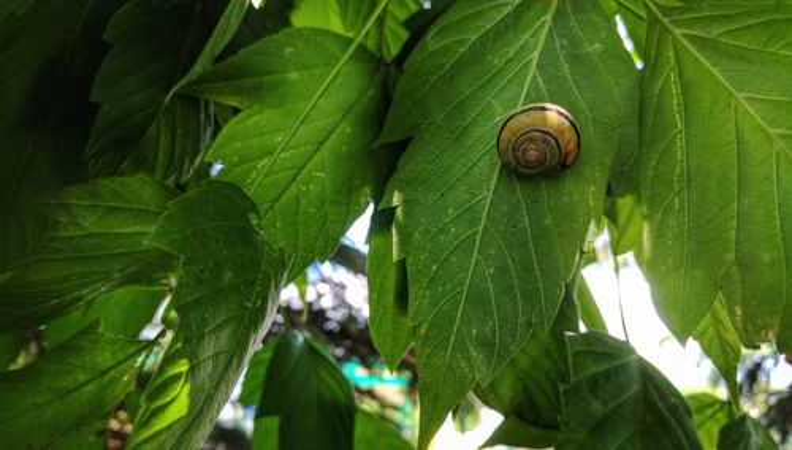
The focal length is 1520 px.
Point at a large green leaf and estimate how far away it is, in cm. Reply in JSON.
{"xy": [301, 133], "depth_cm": 40.3}
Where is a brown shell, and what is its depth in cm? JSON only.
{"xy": [539, 140], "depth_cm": 34.0}
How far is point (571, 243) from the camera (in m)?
0.365
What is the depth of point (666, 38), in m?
0.392
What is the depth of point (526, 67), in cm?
38.5
